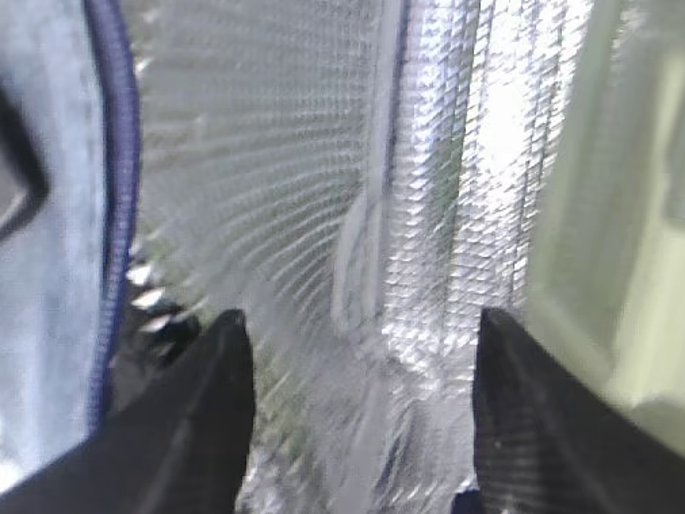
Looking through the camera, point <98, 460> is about 3.0 in away.
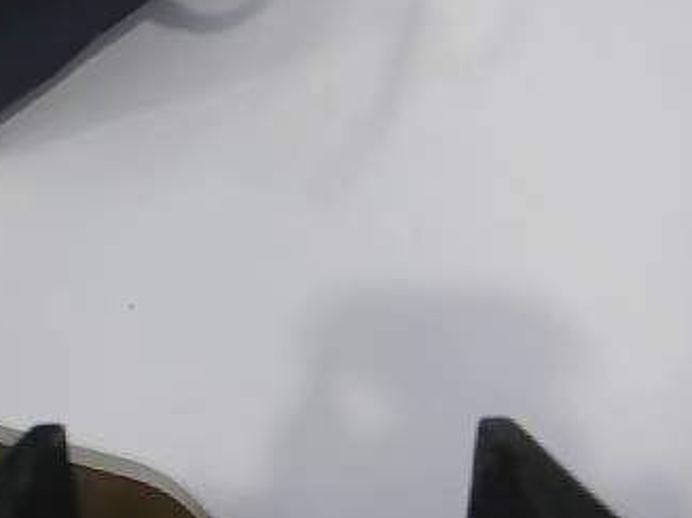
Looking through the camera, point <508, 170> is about 18.0 in away.
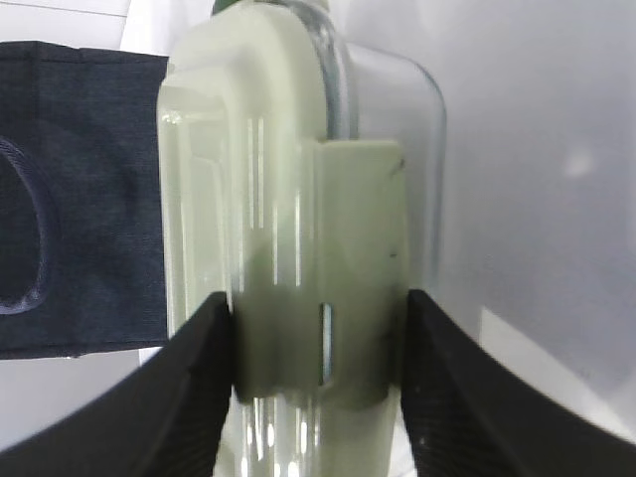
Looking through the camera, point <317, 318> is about 3.9 in away.
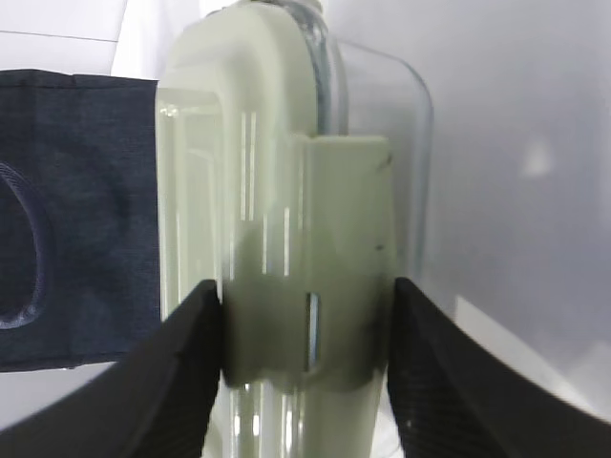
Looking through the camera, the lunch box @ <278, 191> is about 3.8 in away.
